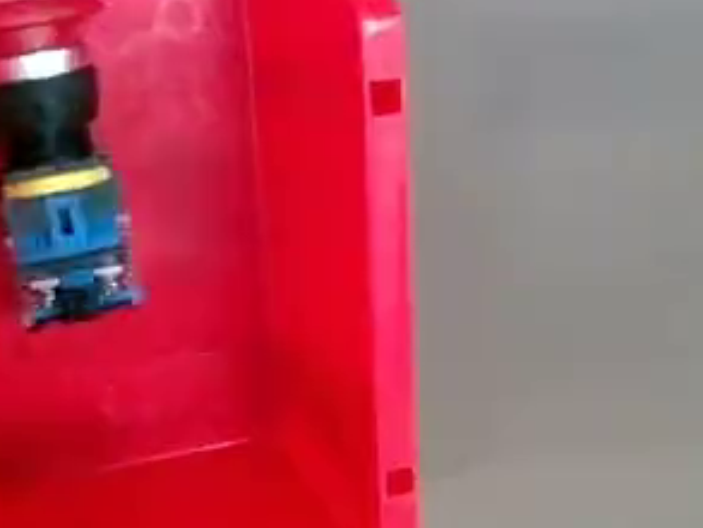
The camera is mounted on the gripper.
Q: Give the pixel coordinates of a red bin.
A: x=334, y=270
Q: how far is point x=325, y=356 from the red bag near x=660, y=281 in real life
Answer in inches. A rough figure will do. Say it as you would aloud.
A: not in the image
